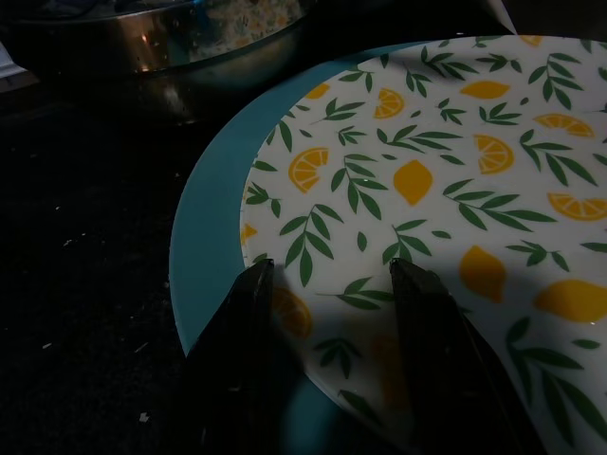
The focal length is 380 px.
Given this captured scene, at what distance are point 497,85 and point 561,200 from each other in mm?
69

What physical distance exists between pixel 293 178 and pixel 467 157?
0.218ft

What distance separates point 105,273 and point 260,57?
11.7 centimetres

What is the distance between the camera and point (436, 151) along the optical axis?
14.7 cm

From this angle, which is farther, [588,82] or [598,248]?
[588,82]

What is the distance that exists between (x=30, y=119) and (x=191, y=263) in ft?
0.557

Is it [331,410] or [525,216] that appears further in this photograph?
[525,216]

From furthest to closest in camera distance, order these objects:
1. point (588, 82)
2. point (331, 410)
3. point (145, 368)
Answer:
point (588, 82), point (145, 368), point (331, 410)

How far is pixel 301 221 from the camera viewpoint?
0.130 m

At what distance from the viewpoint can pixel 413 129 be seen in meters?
0.157

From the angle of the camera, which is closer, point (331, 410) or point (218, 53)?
point (331, 410)

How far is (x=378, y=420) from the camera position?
8.7cm

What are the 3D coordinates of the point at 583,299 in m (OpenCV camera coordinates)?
(0.078, 0.019, 0.103)

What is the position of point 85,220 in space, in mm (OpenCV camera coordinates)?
(-91, -4, 160)

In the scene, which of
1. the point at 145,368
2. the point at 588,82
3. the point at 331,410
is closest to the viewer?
the point at 331,410

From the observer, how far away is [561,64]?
0.166 metres

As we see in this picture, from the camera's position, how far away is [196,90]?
0.584ft

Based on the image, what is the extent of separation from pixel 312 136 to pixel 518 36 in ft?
0.376

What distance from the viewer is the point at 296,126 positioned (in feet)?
0.516

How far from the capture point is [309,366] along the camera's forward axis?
98mm

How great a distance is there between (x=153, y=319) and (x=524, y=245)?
0.123m

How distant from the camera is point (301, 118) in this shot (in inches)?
6.30

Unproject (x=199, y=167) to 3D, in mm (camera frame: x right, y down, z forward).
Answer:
(-40, -24, 148)
